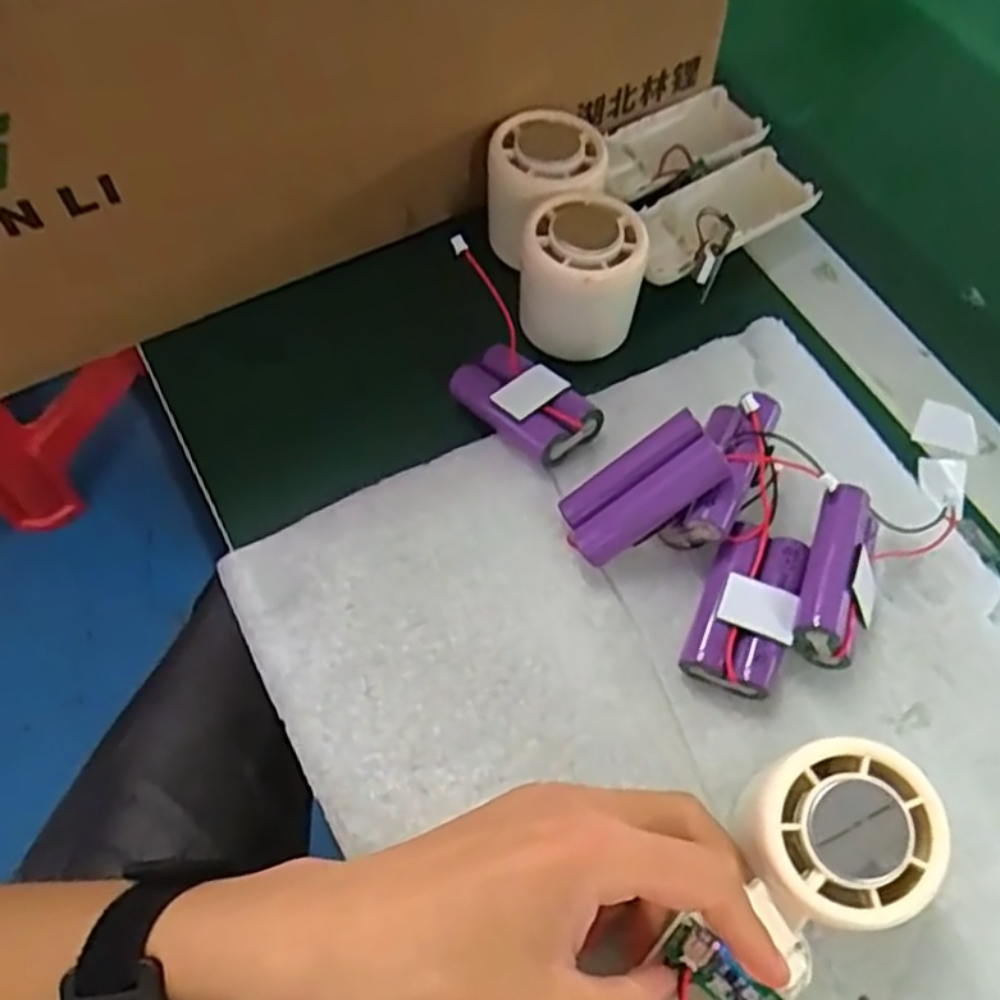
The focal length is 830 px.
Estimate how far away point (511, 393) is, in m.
0.356
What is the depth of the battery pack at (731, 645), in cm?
32.6
